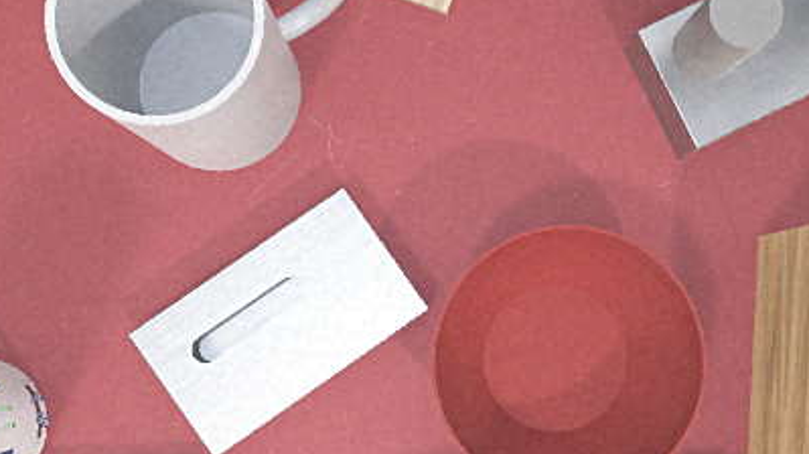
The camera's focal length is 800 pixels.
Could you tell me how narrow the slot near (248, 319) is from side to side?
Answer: Approximately 11 millimetres
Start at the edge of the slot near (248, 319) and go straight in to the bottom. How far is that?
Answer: Approximately 12 millimetres
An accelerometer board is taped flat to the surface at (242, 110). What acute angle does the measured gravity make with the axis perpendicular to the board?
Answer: Approximately 90 deg
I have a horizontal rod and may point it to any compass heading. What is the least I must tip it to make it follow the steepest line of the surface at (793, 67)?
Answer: Approximately 0 deg
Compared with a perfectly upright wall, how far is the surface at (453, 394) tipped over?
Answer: Approximately 29 deg
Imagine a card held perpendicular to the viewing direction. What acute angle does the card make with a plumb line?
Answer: Approximately 84 deg
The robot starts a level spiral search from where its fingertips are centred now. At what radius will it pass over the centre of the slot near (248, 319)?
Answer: Approximately 94 millimetres
